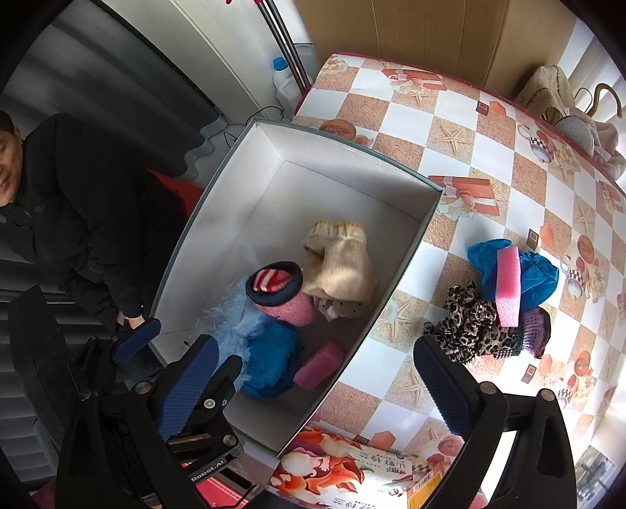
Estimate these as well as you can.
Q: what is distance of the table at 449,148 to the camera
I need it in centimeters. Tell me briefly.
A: 25.5 cm.
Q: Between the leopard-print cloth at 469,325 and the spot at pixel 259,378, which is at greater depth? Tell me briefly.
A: The spot at pixel 259,378, by depth.
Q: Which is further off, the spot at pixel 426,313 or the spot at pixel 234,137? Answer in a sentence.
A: The spot at pixel 234,137 sits farther back.
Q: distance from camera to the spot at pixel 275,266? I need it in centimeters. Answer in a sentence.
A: The camera is 23.9 cm from the spot at pixel 275,266.
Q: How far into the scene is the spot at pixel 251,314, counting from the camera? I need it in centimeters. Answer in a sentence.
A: I'd say 24.8 cm.
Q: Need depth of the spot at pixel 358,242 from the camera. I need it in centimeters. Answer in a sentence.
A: It's roughly 21.0 cm from the lens.
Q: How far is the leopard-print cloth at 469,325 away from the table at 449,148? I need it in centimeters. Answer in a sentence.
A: I get 22.2 cm.
